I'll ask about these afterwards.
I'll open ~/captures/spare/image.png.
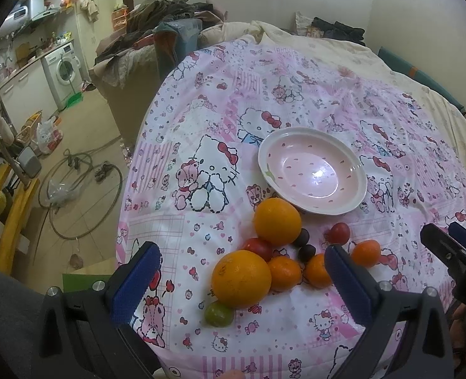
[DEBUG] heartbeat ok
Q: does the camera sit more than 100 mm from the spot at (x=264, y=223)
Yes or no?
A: Yes
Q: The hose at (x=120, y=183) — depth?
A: ~894 mm
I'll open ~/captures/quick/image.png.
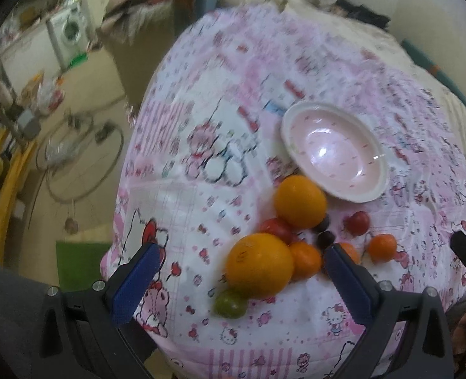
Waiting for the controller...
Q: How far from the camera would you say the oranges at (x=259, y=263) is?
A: ~148 mm
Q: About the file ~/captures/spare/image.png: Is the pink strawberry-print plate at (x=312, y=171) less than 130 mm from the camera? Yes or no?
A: No
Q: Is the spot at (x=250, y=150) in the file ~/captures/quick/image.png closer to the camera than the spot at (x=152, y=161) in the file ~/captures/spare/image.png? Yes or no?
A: Yes
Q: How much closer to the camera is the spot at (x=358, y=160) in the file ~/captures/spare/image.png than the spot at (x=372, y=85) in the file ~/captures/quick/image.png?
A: 94 mm
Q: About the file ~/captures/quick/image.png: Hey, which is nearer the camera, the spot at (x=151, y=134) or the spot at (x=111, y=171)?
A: The spot at (x=151, y=134)
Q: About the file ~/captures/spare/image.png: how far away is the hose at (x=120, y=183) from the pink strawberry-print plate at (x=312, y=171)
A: ~927 mm
